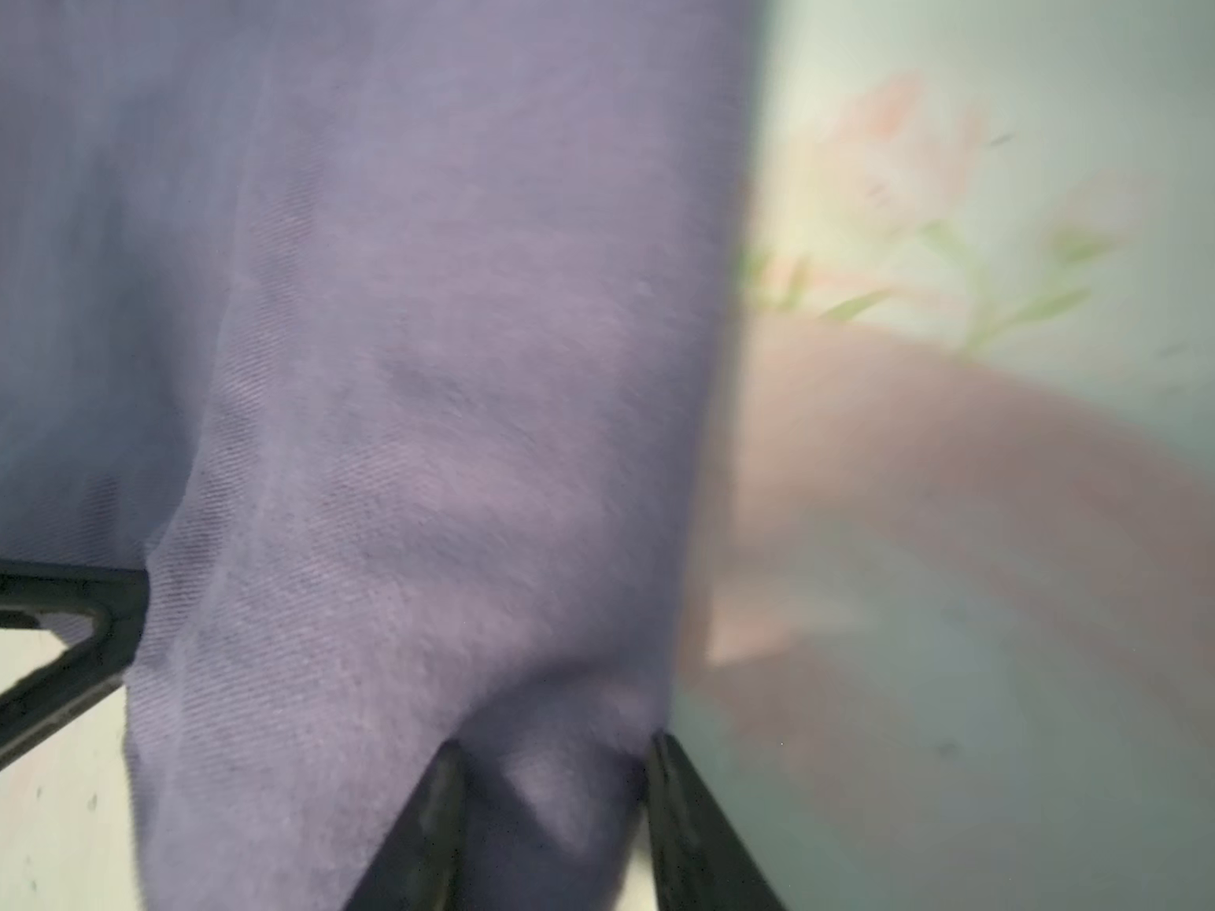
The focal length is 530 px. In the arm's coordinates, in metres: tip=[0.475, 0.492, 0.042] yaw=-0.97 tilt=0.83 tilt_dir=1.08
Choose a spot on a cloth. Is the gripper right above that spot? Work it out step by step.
Cloth: at (330, 234)
Going straight down, the gripper lands at: (547, 757)
Offset right in the image ≈ -0.049 m
Offset up in the image ≈ 0.106 m
Image right, in the arm's axes = (cos(yaw), sin(yaw)) = (cos(-0.97), sin(-0.97)) = (0.565, -0.825)
Image up, in the arm's axes = (-sin(yaw), cos(yaw)) = (0.825, 0.565)
Move = offset right × image right + offset up × image up = -0.049 × (0.565, -0.825) + 0.106 × (0.825, 0.565) = (0.060, 0.100) m
Target = tip + move = (0.475, 0.492) + (0.060, 0.100) = (0.535, 0.592) m
Length of the move = √(0.060² + 0.100²) = 0.117 m
Lined up (within 0.02 m)? 0.117 ≥ 0.02, so no
